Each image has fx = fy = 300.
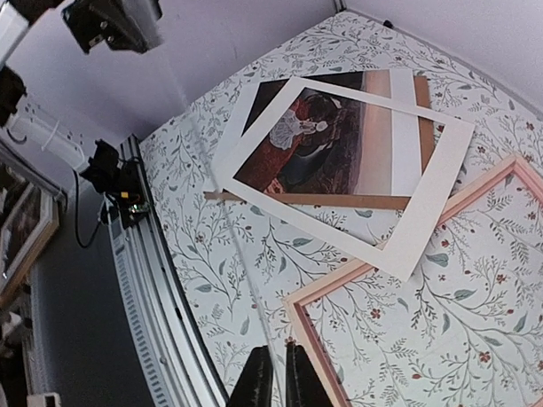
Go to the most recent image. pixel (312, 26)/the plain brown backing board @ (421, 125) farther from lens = pixel (312, 26)
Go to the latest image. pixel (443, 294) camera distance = 342mm
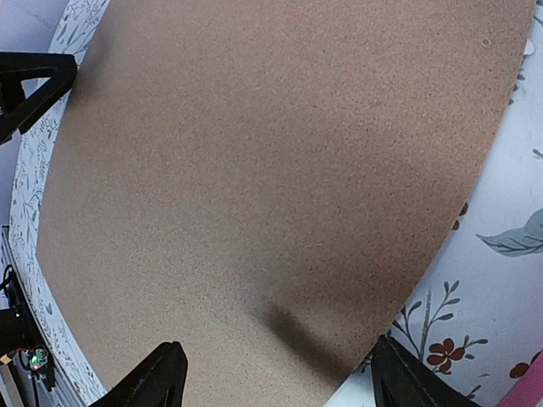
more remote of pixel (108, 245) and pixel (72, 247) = pixel (72, 247)
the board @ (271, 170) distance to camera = 119mm
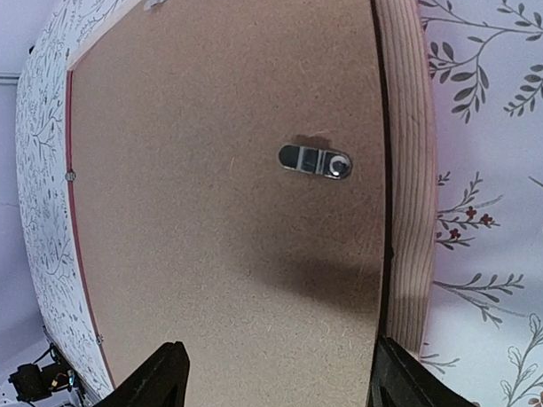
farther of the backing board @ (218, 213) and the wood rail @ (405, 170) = the backing board
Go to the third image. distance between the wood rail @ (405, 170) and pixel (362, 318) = 63mm
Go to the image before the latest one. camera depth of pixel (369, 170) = 100mm
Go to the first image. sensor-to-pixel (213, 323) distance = 441mm
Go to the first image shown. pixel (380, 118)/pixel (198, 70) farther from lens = pixel (198, 70)
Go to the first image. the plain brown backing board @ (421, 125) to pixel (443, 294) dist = 287mm
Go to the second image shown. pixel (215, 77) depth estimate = 137mm
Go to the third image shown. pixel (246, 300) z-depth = 153mm
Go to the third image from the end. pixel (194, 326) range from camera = 452mm
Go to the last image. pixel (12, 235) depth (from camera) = 621mm
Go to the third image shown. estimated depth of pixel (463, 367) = 99mm
